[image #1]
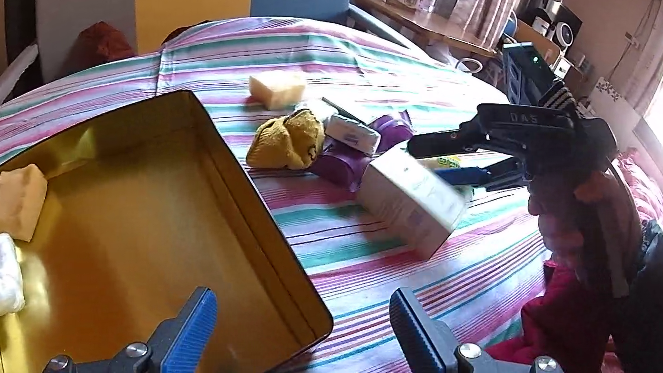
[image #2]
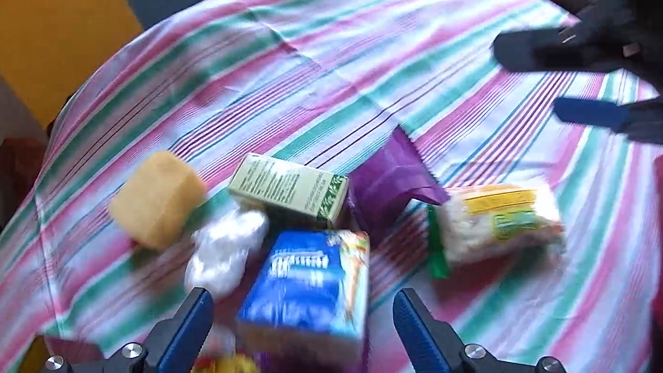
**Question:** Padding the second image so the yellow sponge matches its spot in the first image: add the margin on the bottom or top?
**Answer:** bottom

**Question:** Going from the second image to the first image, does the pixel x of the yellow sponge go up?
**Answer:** yes

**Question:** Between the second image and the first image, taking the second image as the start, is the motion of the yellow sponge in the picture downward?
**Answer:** no

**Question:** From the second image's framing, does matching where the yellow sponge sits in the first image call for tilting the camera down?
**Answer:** yes

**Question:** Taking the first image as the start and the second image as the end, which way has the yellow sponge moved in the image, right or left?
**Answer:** left

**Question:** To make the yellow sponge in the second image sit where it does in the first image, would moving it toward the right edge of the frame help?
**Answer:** yes

